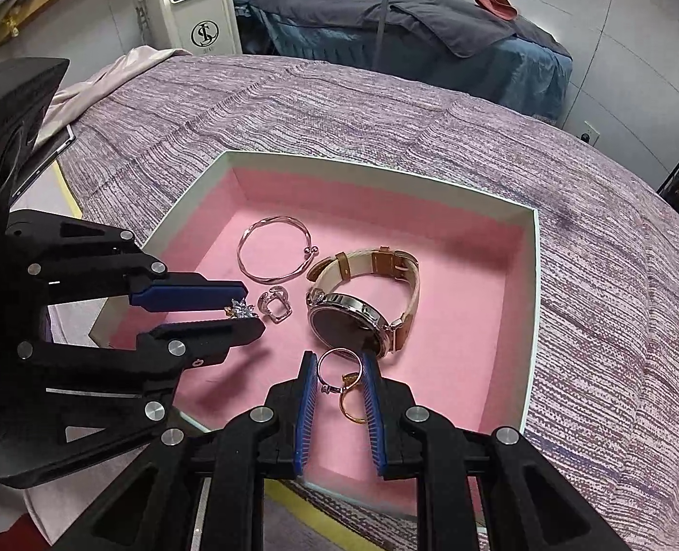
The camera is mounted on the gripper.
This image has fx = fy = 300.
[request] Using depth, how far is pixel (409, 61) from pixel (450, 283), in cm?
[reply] 72.5 centimetres.
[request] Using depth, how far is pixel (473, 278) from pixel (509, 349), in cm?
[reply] 5.5 centimetres.
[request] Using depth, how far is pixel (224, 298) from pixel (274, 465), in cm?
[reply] 9.4 centimetres.
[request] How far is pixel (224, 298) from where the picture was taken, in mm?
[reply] 139 millimetres.
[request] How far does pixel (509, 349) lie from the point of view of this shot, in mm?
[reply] 118 millimetres.
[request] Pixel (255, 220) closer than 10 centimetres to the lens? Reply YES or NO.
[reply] NO.
